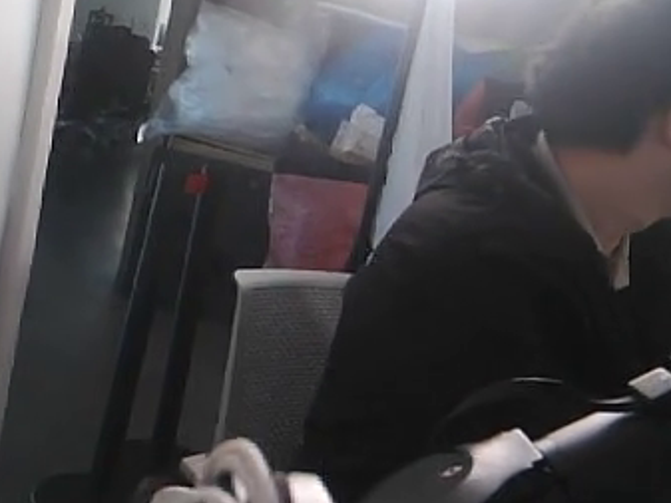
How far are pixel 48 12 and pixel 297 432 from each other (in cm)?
65.5

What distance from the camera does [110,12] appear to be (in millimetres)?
4191

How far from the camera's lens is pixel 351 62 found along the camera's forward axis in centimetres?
352.2

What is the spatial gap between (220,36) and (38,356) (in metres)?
1.326

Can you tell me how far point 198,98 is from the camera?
356.0 centimetres

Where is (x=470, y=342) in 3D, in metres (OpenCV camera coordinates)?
(0.117, 0.079, 0.855)

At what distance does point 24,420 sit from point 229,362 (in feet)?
5.201

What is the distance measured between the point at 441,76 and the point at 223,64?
1.434m

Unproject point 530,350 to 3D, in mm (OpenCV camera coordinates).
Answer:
(168, 86, 859)

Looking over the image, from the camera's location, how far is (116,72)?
423.4 cm

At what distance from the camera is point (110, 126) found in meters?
4.257

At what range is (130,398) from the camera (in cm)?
248.0

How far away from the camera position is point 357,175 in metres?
3.504

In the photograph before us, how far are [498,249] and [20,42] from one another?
0.681 meters

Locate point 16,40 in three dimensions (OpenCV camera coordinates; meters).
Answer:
(-0.392, -0.259, 1.193)

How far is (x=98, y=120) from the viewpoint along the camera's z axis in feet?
13.930

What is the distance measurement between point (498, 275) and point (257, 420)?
56.1cm

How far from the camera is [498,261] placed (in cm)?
86.5
